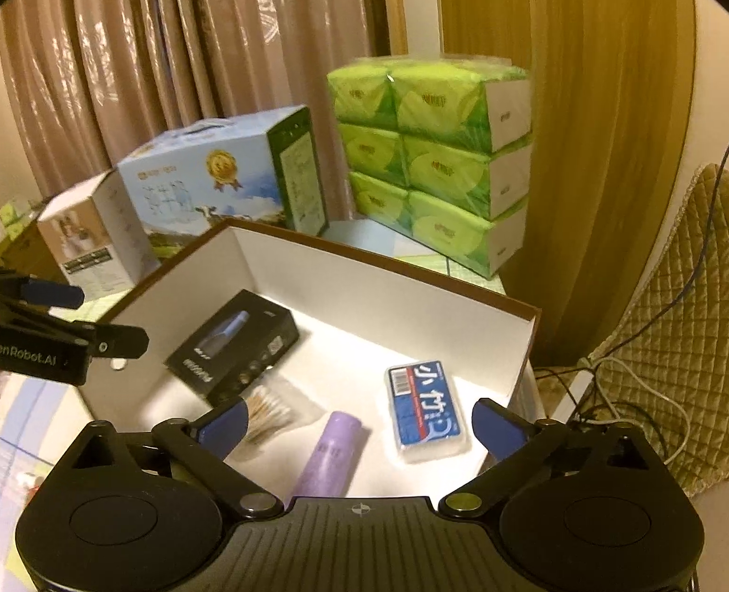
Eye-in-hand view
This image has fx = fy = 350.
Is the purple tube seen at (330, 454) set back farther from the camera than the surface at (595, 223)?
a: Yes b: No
b
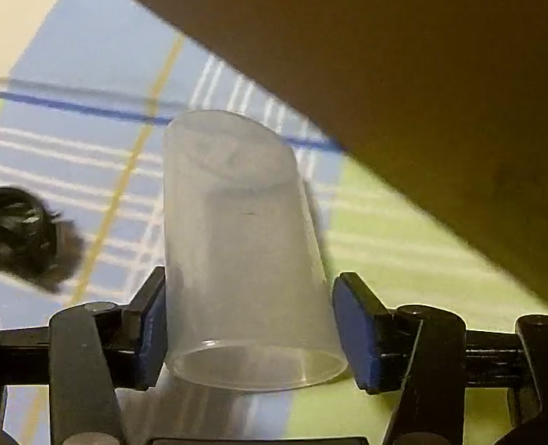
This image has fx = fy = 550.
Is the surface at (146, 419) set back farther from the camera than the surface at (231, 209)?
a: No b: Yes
b
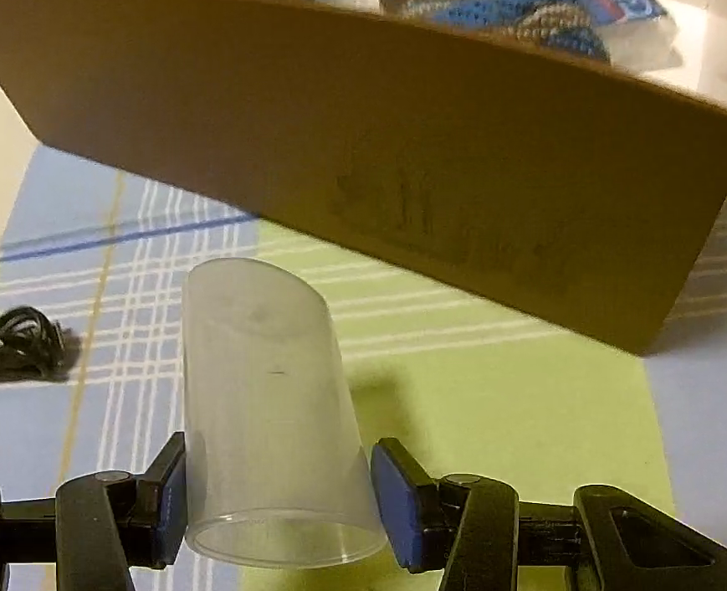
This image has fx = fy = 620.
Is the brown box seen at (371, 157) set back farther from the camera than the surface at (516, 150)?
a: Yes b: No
a
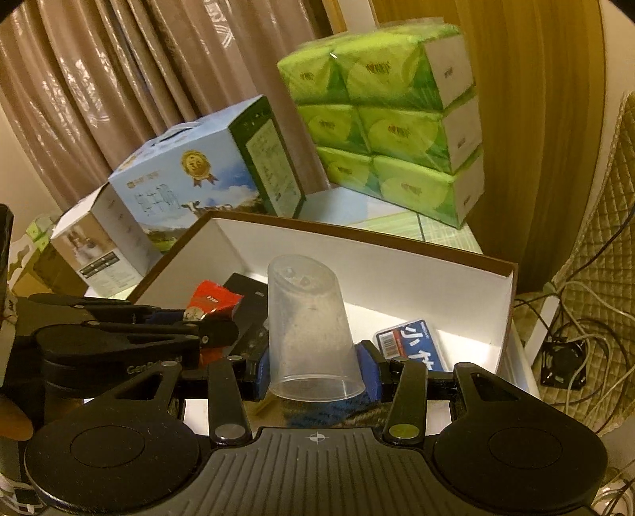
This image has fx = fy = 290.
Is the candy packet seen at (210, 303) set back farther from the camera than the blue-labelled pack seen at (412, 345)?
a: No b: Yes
a
